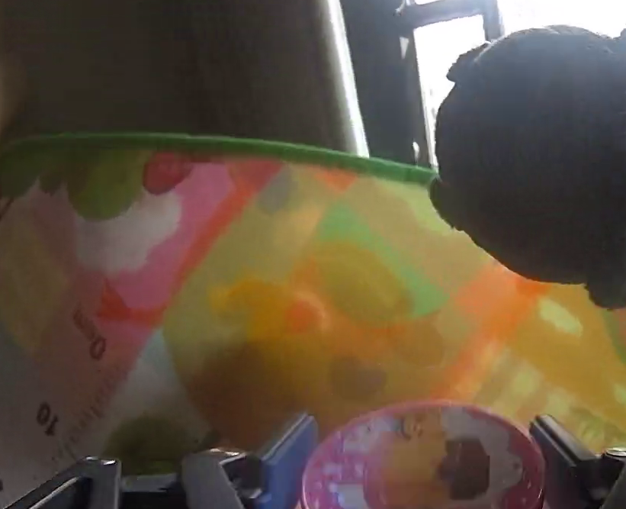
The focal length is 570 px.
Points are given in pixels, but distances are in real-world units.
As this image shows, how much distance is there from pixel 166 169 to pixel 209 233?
0.071 m

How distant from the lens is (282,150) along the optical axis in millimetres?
430

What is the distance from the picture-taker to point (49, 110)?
0.987 m

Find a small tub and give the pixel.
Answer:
(422,494)

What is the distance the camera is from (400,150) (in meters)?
1.153

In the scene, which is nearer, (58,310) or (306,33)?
(58,310)

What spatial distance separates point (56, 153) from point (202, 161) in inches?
6.89

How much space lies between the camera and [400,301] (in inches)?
15.88

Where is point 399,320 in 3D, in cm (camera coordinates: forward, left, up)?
(40.0, -6.1, -4.6)

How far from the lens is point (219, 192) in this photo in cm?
43.3

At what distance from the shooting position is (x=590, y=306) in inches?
15.23

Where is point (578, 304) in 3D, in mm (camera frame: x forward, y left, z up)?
(389, -196, -36)

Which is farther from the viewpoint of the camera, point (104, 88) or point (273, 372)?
point (104, 88)

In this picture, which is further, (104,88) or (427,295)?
(104,88)

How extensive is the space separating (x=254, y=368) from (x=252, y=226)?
0.339 feet

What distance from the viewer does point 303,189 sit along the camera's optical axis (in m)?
0.422

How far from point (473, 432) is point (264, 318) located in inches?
11.83

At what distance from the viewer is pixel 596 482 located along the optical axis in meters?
0.087

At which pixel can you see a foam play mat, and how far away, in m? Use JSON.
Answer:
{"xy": [304, 281], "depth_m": 0.410}
